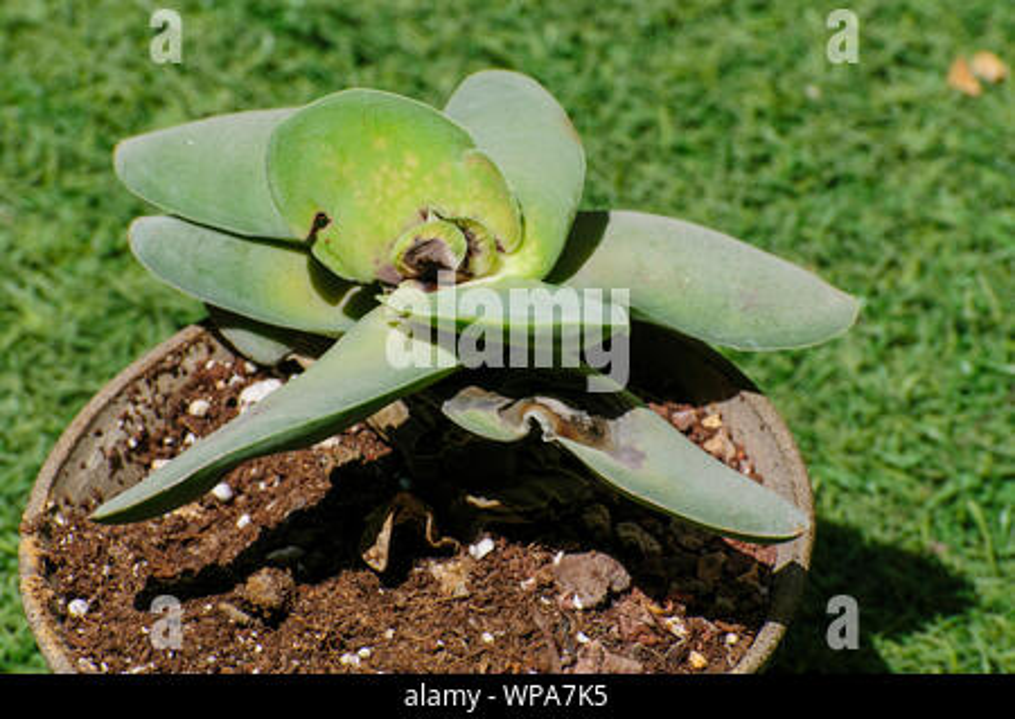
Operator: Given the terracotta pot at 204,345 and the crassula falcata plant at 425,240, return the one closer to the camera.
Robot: the crassula falcata plant
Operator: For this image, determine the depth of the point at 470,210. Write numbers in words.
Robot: four hundred eighty-three millimetres
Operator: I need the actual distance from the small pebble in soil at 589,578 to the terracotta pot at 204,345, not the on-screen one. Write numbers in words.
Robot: one hundred thirty-one millimetres
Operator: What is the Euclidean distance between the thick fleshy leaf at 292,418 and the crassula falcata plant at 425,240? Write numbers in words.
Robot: sixty-four millimetres
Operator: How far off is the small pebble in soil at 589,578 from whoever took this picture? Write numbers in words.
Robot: five hundred eighteen millimetres
